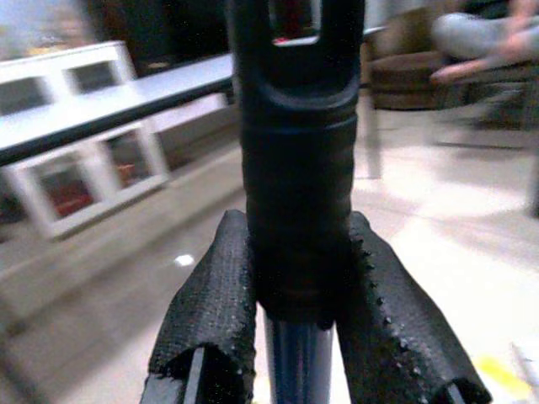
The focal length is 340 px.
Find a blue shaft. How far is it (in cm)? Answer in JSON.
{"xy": [298, 347], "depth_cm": 8.8}
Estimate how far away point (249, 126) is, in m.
0.063
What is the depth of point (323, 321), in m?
0.083
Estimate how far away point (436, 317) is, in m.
0.060
